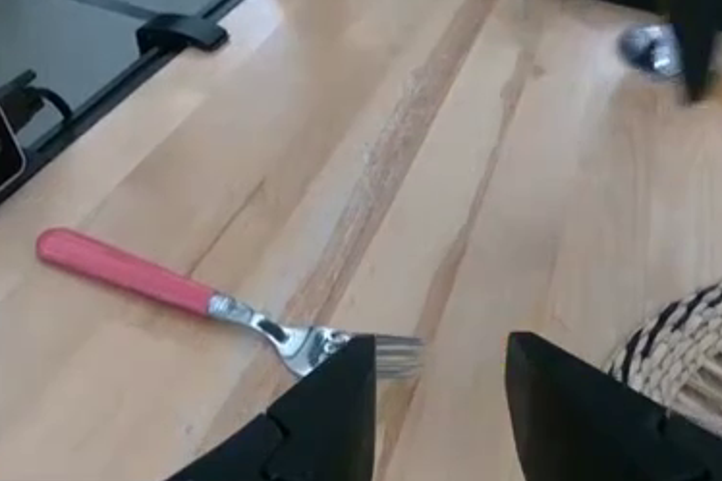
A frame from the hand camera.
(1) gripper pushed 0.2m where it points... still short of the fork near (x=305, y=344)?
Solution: No
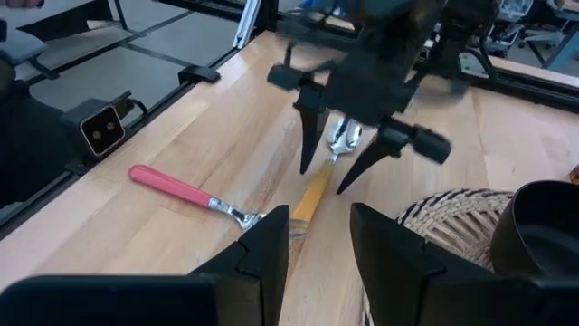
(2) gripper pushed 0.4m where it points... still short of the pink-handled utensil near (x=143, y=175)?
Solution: No
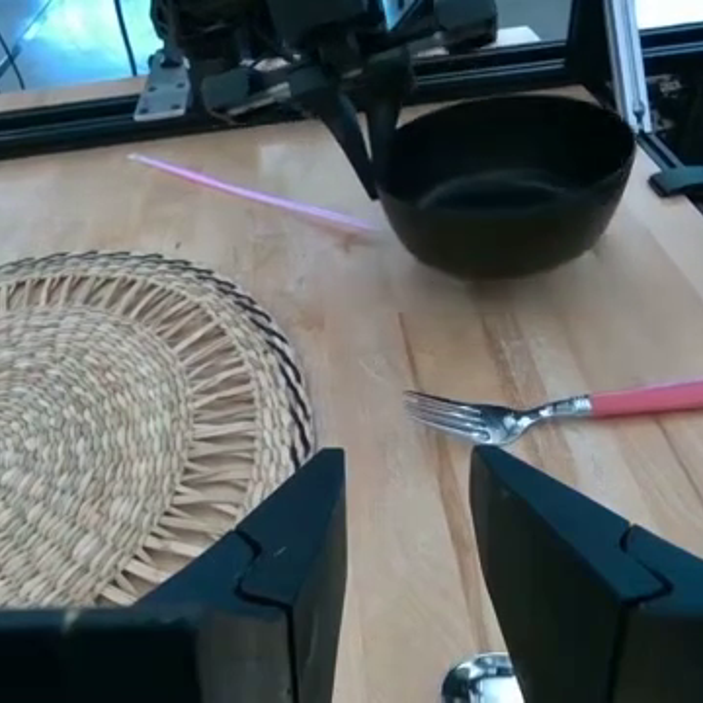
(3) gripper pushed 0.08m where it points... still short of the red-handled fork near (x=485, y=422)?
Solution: Yes
